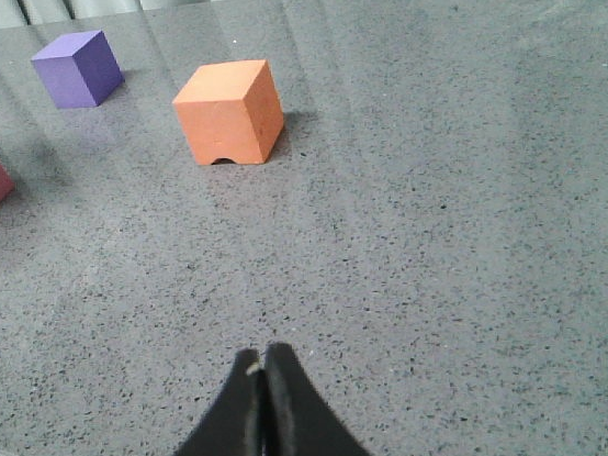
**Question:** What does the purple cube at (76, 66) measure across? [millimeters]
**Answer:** 81 millimetres

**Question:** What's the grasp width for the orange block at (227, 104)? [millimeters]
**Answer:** 85 millimetres

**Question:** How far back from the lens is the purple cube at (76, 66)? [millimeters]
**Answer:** 566 millimetres

